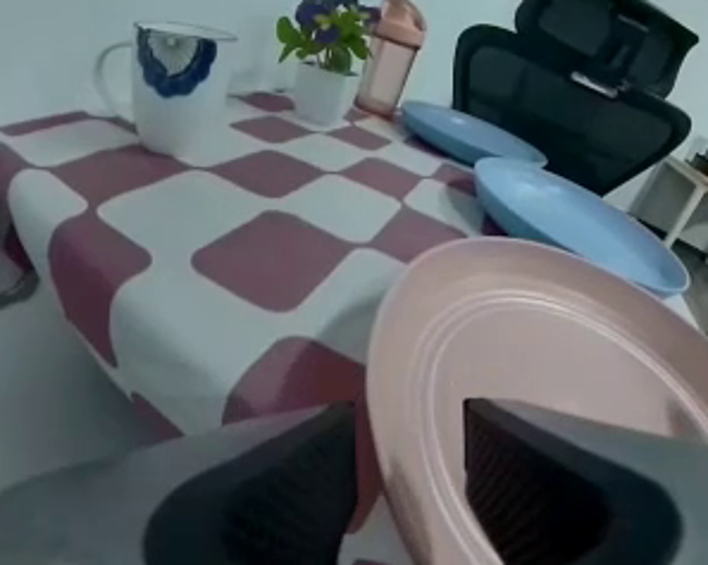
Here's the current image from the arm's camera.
Estimate the distance from the camera to the point at <94, 241>. (Unit: centimetres)
16.8 centimeters
Checking: how far is the point at <485, 308> from my camera right now? (Unit: centimetres)
15.7 centimeters
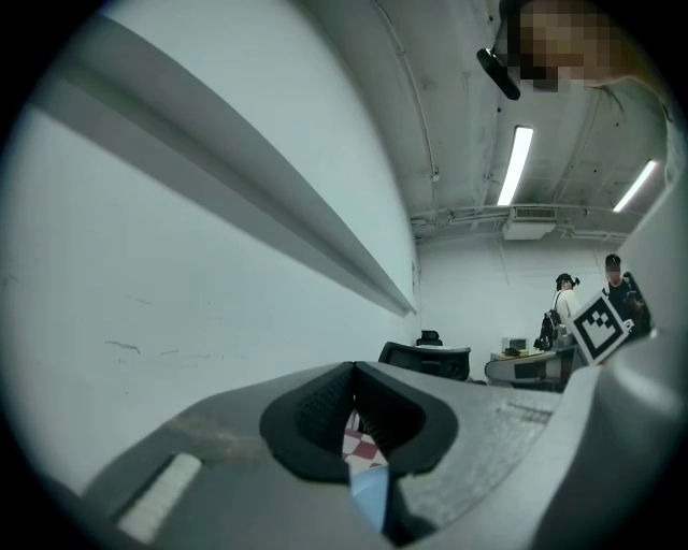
Estimate the distance from the camera to the point at <443, 220>. (Unit: centimetres)
259.5 centimeters
Checking: how far is the point at <435, 146> from my camera right now? (Unit: centimetres)
155.1 centimeters
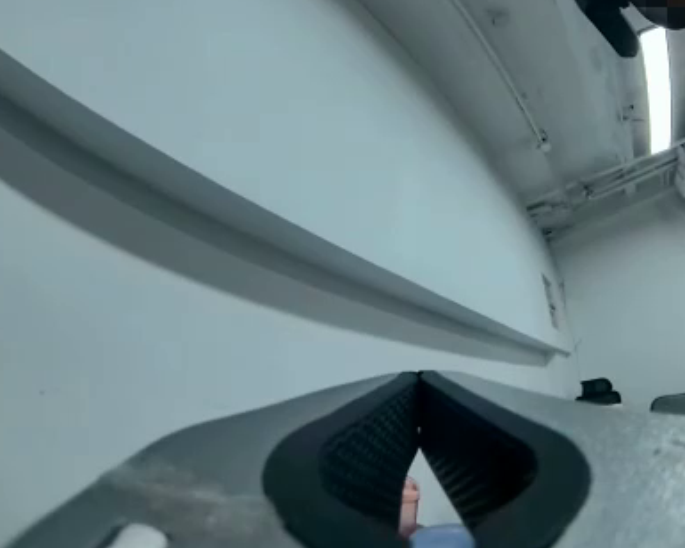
Estimate the distance from the camera to the point at <572, 155>. (Unit: centimetres)
185.4 centimeters
Checking: how far is the point at <468, 321> from my camera right now? (Unit: centimetres)
118.3 centimeters
